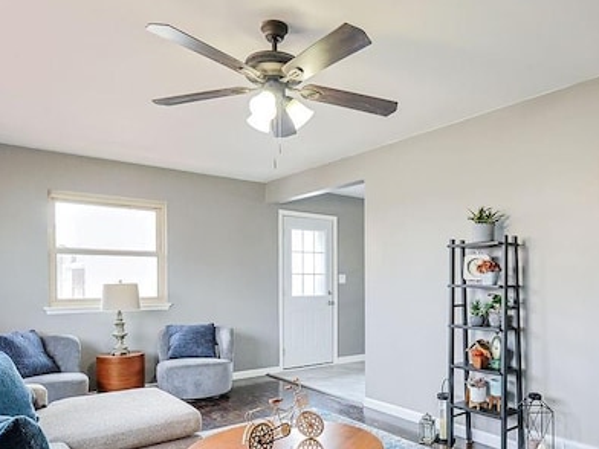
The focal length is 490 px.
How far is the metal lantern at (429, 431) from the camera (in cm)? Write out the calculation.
Edges: (426, 413), (428, 445)
Actual span ≈ 23.6 cm
Span in the image = √((428 − 426)² + (445 − 413)²) = 32 px
Depth = focal length × actual span / span in the image = 490 × 23.6 / 32 = 361.4 cm
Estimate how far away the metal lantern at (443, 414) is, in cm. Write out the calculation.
Edges: (442, 391), (443, 442)
Actual span ≈ 37.8 cm
Span in the image = √((443 − 442)² + (442 − 391)²) = 51 px
Depth = focal length × actual span / span in the image = 490 × 37.8 / 51 = 363.2 cm
